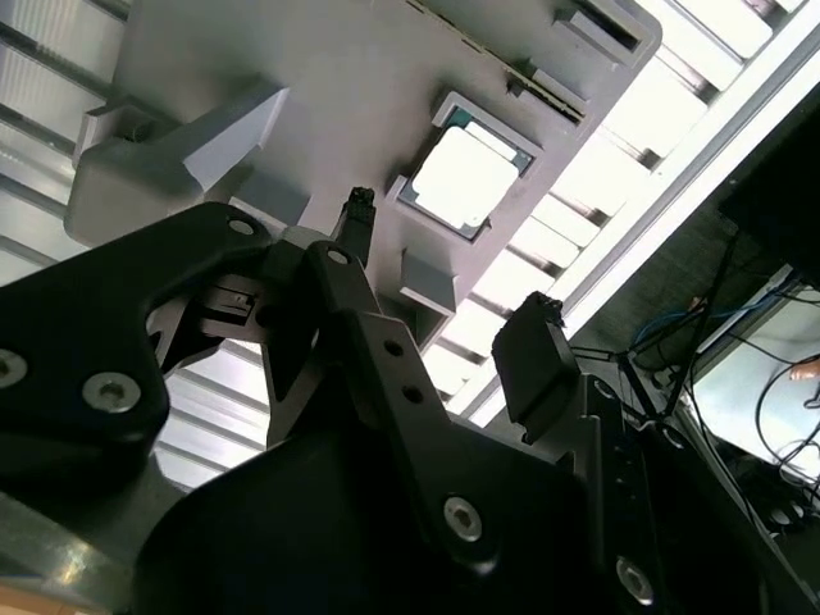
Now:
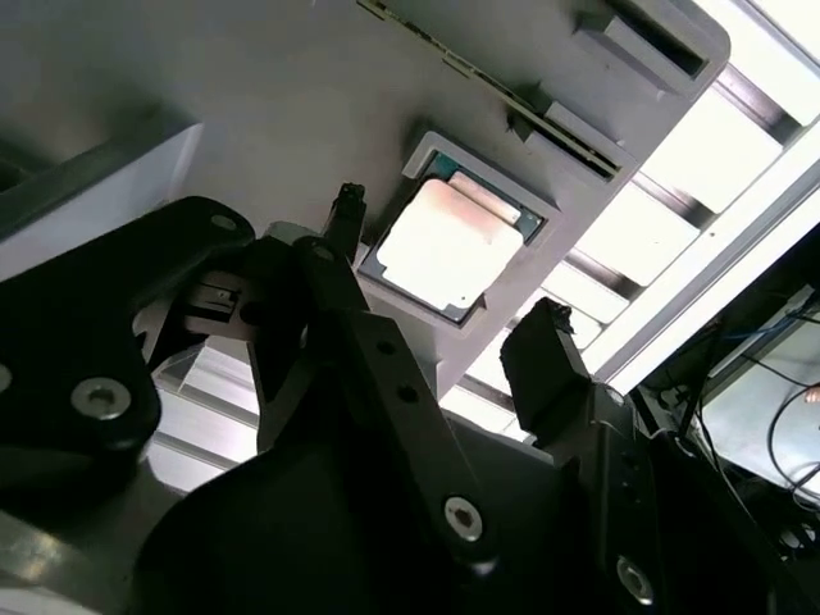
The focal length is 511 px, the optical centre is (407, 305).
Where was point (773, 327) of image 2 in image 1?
[756, 304]
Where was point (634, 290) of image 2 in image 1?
[604, 219]
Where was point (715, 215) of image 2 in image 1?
[661, 159]
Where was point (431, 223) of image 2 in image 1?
[452, 159]
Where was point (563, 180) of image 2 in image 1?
[546, 127]
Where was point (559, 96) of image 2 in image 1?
[543, 67]
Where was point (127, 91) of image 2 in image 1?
[237, 63]
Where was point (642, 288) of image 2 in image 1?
[609, 218]
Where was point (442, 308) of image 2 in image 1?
[459, 227]
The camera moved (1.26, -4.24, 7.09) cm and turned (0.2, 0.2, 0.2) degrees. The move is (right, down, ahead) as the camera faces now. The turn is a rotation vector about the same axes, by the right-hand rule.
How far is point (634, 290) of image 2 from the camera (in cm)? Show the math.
Match in image 1: (604, 219)
Lens distortion: small
Without the rotation = (604, 219) rotated by (-0.2, -0.2, -0.2) degrees = (602, 220)
Disparity in y = 220 − 290 = -70 px
Pixels from centre = 220 − 305 = -85 px
Depth = (focal length × move down − pixels from centre × move ahead) ÷ disparity = (511 × (-4.24) − (-85) × 7.09) ÷ (-70) = (-2166.64 − (-602.65)) ÷ (-70) = -1563.99 ÷ (-70) = 22.3 cm
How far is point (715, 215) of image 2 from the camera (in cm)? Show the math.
Match in image 1: (661, 159)
Lens distortion: small
Without the rotation = (661, 159) rotated by (-0.2, -0.2, -0.2) degrees = (658, 160)
Disparity in x = 658 − 715 = -57 px
Pixels from centre = 658 − 407 = 251 px
Depth = (focal length × move right − pixels from centre × move ahead) ÷ disparity = (511 × 1.26 − 251 × 7.09) ÷ (-57) = (643.86 − 1779.59) ÷ (-57) = -1135.73 ÷ (-57) = 19.9 cm
